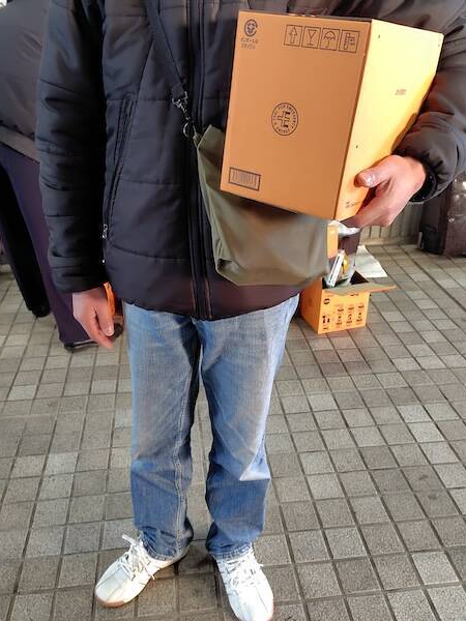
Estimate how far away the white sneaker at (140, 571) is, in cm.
140.4
